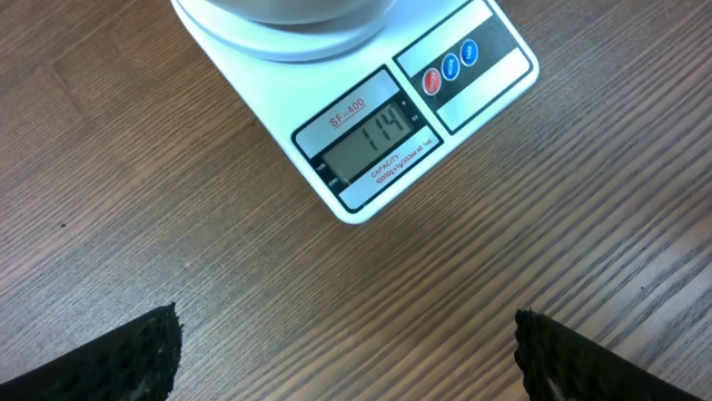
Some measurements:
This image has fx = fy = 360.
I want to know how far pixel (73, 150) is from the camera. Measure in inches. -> That's 8.3 in.
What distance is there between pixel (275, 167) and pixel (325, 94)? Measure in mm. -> Around 53 mm.
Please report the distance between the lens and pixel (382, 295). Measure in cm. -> That's 20.9 cm.
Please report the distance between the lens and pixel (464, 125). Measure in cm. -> I'd say 20.6 cm.
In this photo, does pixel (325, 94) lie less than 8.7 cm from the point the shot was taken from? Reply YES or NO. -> NO.
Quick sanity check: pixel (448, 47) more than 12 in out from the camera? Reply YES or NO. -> NO.
